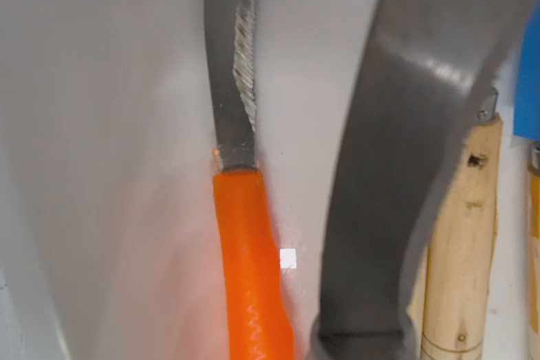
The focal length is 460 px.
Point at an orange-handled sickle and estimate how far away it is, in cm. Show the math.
Location: (263, 354)
Edges: (228, 318), (286, 313)
Size in the image = sqrt((286 - 228)**2 + (318 - 313)**2) = 58 px
Real size ~ 2.0 cm
Depth = focal length * real size / size in the image = 460 * 2.0 / 58 = 15.9 cm
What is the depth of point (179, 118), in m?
0.146
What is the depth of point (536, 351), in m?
0.183
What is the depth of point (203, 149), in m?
0.150
